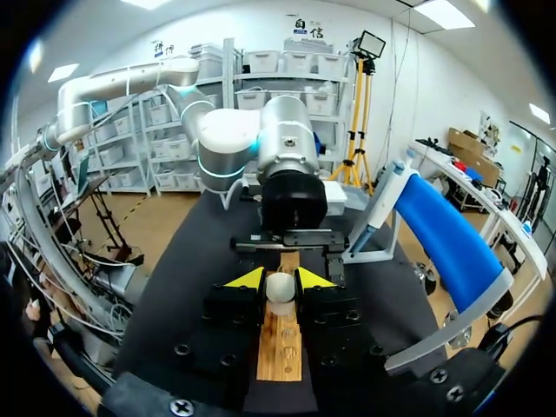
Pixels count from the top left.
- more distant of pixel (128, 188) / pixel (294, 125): Pixel (128, 188).
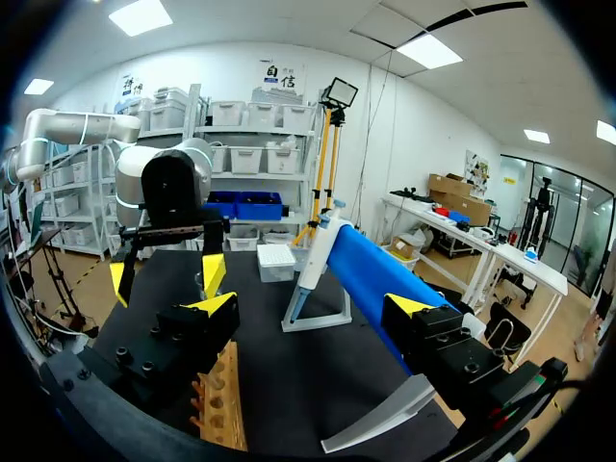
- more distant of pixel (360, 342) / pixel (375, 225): Pixel (375, 225).
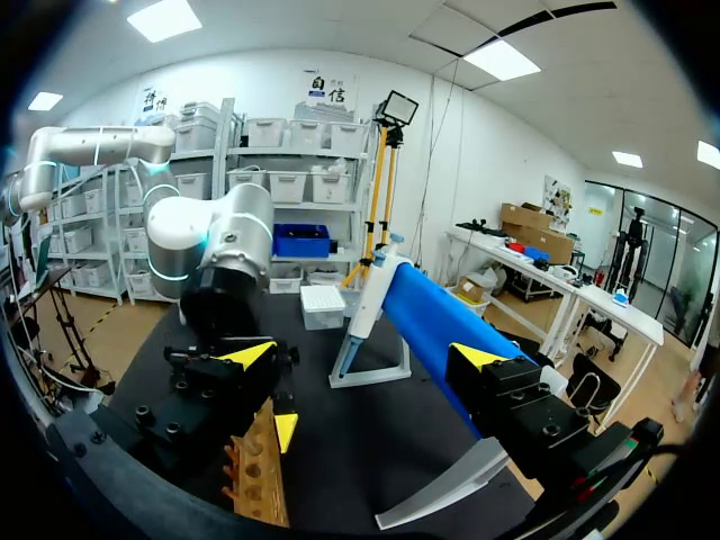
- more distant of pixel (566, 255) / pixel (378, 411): Pixel (566, 255).
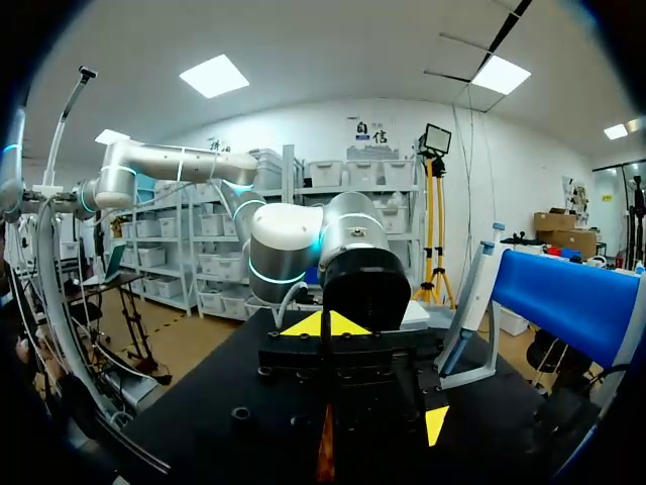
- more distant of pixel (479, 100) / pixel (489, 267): Pixel (479, 100).
